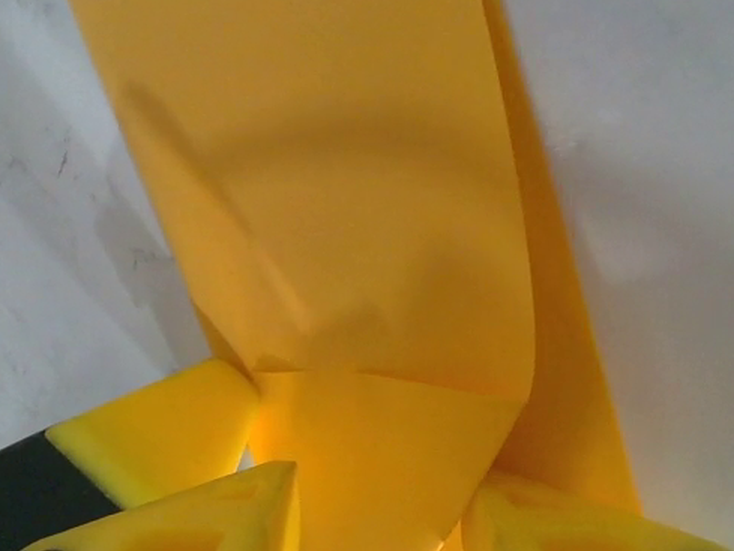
What's the z-distance of the sheet at x=321, y=173 from the camera? Tell me briefly. -> Approximately 3.7 inches.
Depth to point x=602, y=239, please. Tell me briefly. -> Roughly 2.6 inches from the viewpoint.
Camera-to-point x=230, y=24 range? Tell me briefly. -> About 3.8 inches from the camera.
From the camera's point of view, which is nearer: point x=153, y=463 or point x=351, y=50? Tell me briefly. -> I'd say point x=351, y=50.
The sheet at x=321, y=173 and point x=153, y=463: distance? Tell me briefly. -> Roughly 2.5 inches.
Looking at this photo, what's the depth of point x=691, y=389? Tell me briefly. -> Close to 2.6 inches.
